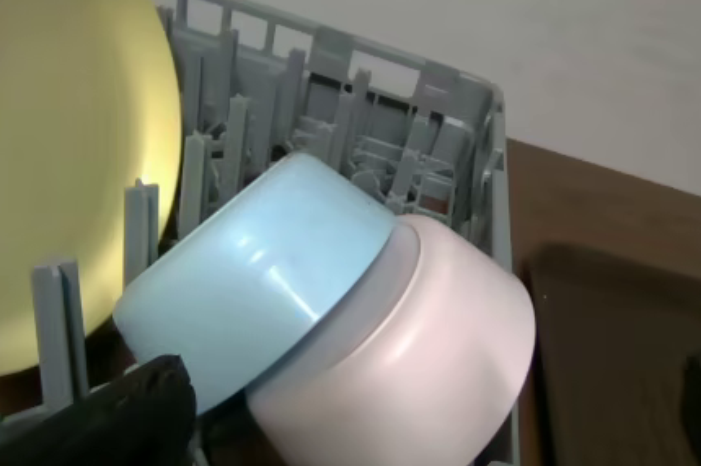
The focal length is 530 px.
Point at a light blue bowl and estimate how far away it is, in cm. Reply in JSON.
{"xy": [238, 290], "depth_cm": 17.5}
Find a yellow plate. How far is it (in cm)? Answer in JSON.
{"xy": [43, 95], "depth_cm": 23.7}
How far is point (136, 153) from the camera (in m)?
0.277
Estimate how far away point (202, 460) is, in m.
0.217
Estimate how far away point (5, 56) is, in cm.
22.0
